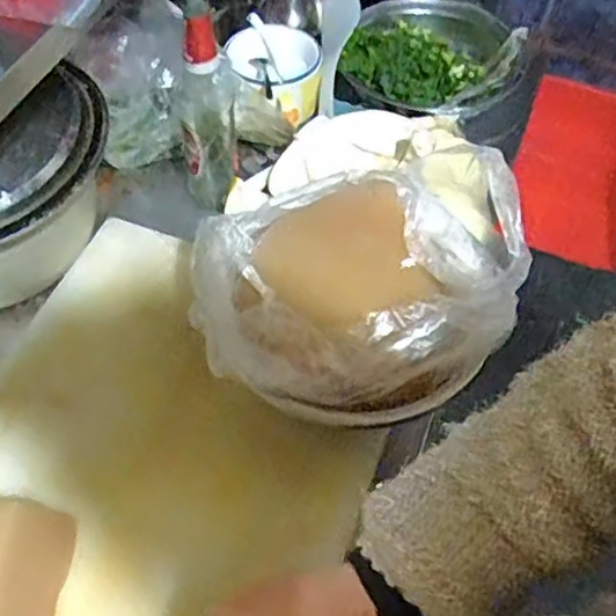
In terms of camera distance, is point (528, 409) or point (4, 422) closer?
point (528, 409)

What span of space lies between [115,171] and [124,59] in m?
0.148

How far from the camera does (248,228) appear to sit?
691mm

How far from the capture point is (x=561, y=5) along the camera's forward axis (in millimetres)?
2315

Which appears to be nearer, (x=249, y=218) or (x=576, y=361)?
(x=576, y=361)

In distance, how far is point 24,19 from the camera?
1.858 feet

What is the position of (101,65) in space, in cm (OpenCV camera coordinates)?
(-24.3, -28.5, 81.3)

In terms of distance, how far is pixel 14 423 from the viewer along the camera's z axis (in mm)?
694

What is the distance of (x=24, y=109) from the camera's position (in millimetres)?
678

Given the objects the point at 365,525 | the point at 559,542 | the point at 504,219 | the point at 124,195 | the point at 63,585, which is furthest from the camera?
the point at 124,195

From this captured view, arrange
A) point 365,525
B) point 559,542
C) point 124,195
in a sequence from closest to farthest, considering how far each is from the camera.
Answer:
point 559,542 → point 365,525 → point 124,195

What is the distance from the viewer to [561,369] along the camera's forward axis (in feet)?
1.385

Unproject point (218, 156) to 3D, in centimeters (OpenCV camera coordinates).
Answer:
(-10.9, -18.4, 85.0)

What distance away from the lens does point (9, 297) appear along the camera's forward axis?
0.736 metres

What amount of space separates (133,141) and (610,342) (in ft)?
2.072

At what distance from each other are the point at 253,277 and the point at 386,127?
0.301 meters

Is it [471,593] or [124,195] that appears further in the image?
[124,195]

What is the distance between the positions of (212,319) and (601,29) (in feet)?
7.346

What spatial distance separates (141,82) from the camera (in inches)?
31.23

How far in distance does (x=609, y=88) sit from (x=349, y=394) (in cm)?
237.7

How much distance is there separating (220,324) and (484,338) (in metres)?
0.230

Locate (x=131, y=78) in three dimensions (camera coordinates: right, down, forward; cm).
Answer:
(-20.3, -26.5, 79.9)

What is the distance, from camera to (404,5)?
0.998 m
